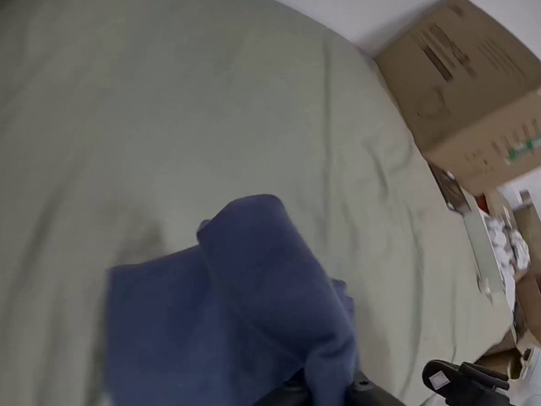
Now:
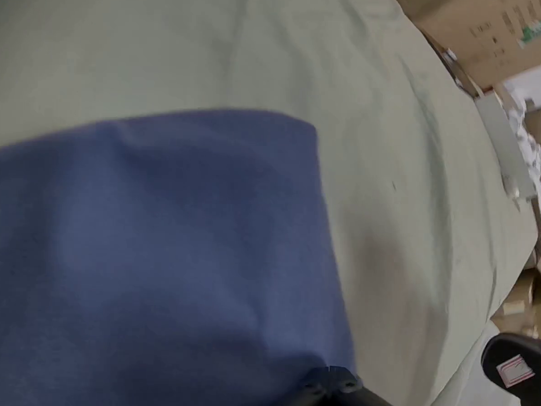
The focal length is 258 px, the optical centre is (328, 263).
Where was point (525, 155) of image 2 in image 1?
[500, 258]
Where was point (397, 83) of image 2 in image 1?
[405, 228]
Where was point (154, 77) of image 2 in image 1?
[314, 238]
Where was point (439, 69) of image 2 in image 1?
[436, 199]
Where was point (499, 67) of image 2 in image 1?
[489, 179]
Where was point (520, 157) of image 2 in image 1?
[493, 261]
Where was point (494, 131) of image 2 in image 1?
[476, 239]
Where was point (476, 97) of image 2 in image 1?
[465, 212]
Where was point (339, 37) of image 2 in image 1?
[378, 204]
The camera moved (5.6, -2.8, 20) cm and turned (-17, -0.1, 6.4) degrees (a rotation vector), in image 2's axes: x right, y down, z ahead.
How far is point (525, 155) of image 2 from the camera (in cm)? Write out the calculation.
Match in image 1: (500, 258)
Lens distortion: too large to triangulate
Depth ≈ 47.0 cm
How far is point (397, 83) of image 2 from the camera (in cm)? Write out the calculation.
Match in image 1: (405, 228)
Lens distortion: too large to triangulate
Depth ≈ 21.5 cm
